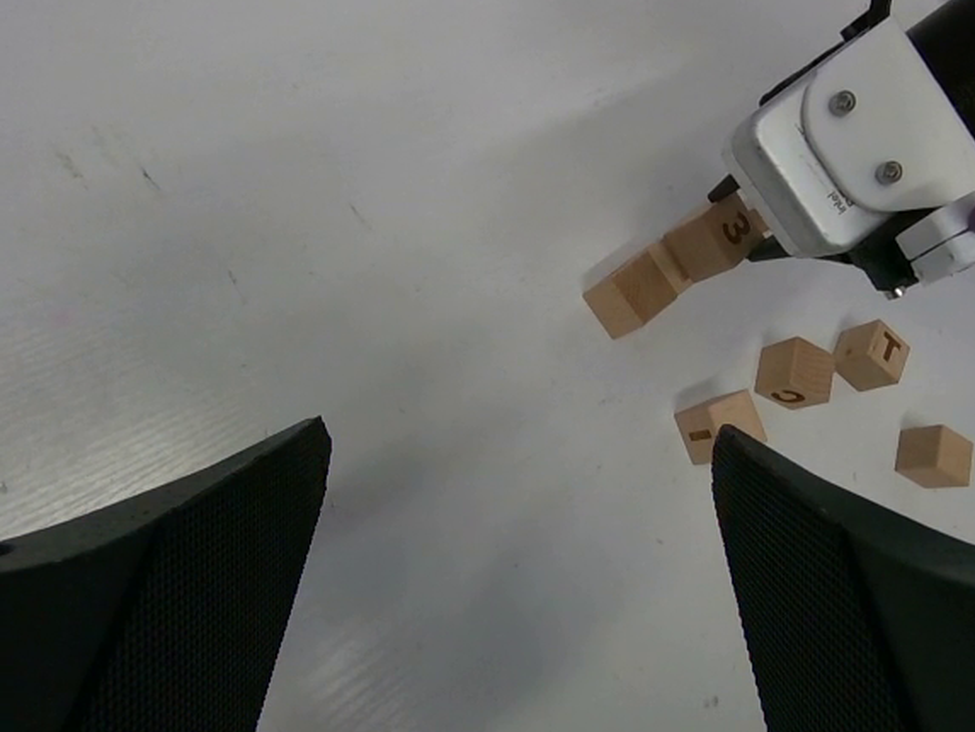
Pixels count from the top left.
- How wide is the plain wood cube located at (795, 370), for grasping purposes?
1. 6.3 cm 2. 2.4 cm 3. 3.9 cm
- 3. 3.9 cm
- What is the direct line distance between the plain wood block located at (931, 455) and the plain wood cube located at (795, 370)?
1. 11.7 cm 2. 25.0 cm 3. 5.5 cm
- 1. 11.7 cm
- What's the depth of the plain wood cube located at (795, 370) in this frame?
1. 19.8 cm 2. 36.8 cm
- 2. 36.8 cm
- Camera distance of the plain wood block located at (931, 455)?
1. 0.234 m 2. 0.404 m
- 2. 0.404 m
